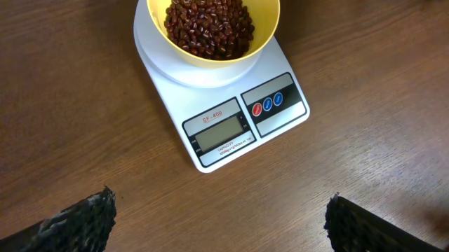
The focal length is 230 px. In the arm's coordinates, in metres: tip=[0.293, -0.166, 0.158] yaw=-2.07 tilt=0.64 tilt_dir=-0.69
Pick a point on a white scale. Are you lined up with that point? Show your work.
White scale: at (229, 116)
Spot straight below the gripper: (203, 180)
Gap right in the image: about 0.027 m
Gap up in the image: about 0.072 m
Image right, in the arm's axes = (cos(yaw), sin(yaw)) = (cos(-2.07), sin(-2.07)) = (-0.479, -0.878)
Image up, in the arm's axes = (-sin(yaw), cos(yaw)) = (0.878, -0.479)
Move = gap right * image right + gap up * image up = 0.027 * (-0.479, -0.878) + 0.072 * (0.878, -0.479) = (0.050, -0.058) m
Target = tip + move = (0.293, -0.166) + (0.050, -0.058) = (0.343, -0.224) m
Distance to move = sqrt(0.050^2 + (-0.058)^2) = 0.077 m
Lined up (within 0.02 m)? 0.077 >= 0.02, so no
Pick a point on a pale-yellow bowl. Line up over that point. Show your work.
Pale-yellow bowl: at (269, 18)
Spot straight below the gripper: (203, 180)
Gap right in the image: about 0.057 m
Gap up in the image: about 0.160 m
Image right, in the arm's axes = (cos(yaw), sin(yaw)) = (cos(-2.07), sin(-2.07)) = (-0.479, -0.878)
Image up, in the arm's axes = (-sin(yaw), cos(yaw)) = (0.878, -0.479)
Move = gap right * image right + gap up * image up = 0.057 * (-0.479, -0.878) + 0.160 * (0.878, -0.479) = (0.113, -0.127) m
Target = tip + move = (0.293, -0.166) + (0.113, -0.127) = (0.406, -0.293) m
Distance to move = sqrt(0.113^2 + (-0.127)^2) = 0.170 m
Lined up already (within 0.02 m)? 0.170 >= 0.02, so no
